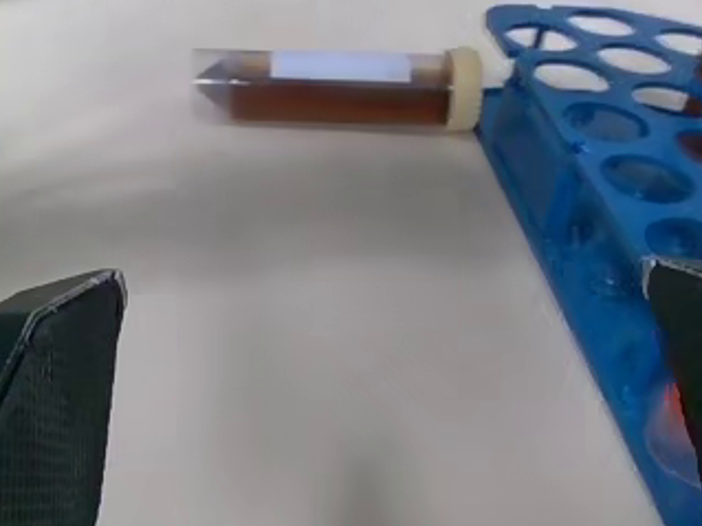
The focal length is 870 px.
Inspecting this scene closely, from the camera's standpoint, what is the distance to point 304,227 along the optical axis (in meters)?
0.30

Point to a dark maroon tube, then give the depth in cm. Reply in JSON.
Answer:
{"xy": [339, 86], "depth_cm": 33.6}

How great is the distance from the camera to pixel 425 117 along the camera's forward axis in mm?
347

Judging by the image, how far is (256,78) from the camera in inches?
13.01

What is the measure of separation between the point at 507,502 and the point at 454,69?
0.18 meters

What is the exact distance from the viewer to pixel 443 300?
27.4 centimetres

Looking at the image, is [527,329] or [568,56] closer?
[527,329]

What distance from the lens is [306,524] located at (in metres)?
0.20

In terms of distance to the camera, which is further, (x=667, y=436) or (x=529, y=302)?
(x=529, y=302)

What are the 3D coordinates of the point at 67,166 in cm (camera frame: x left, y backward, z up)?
(10.2, -31.1, 3.5)

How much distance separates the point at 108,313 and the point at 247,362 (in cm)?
14.5

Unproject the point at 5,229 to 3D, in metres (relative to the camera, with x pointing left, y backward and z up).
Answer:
(0.111, -0.278, 0.011)

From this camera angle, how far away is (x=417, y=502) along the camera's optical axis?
21.0 centimetres

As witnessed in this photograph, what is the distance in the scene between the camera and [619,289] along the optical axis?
24.7cm

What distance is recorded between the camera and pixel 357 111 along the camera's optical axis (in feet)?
1.13

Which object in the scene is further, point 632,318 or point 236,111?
point 236,111

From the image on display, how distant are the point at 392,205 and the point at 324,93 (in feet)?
0.18

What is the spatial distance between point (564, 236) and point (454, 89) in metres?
0.08
